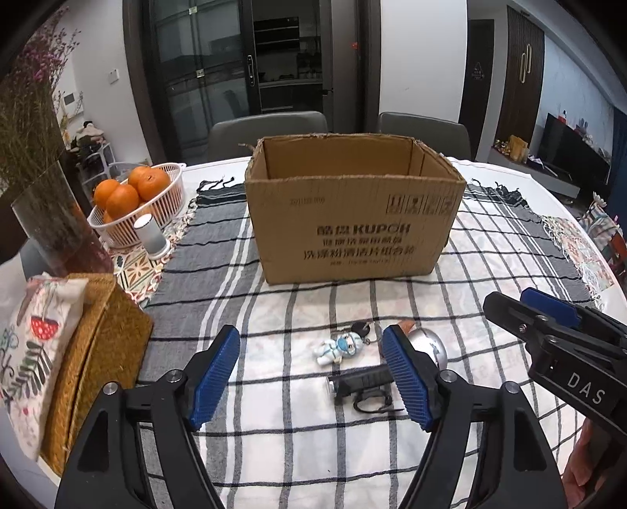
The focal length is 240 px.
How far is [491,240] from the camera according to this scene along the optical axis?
1.181 ft

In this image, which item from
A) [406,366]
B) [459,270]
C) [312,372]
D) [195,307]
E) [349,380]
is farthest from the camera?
[459,270]

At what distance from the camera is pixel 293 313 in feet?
0.936

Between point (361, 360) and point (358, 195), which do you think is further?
point (361, 360)

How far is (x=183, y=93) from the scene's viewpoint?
1110mm

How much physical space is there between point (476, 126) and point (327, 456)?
3.427m

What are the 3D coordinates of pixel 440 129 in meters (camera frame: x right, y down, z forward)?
(0.443, -0.465, 0.637)

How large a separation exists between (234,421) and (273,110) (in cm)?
350.3

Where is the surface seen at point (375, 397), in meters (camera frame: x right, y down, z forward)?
(0.065, 0.132, 0.210)

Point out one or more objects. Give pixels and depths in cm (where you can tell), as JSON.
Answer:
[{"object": "black flashlight", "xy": [363, 386], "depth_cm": 19.9}, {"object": "open cardboard box", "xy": [353, 219], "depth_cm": 23.6}, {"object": "small figure keychain", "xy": [339, 347], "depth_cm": 23.0}, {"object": "small white cylinder", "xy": [151, 235], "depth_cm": 33.5}, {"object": "woven tissue box", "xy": [78, 352]}]

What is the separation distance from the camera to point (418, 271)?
0.303 meters

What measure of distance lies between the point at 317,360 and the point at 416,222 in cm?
18.2

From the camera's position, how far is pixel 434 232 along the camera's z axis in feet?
0.820

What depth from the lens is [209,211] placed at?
1.466ft

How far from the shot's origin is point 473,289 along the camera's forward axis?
0.955 ft

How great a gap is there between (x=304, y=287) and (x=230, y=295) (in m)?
0.099

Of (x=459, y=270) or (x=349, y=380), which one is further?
(x=459, y=270)

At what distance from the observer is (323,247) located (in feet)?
0.864
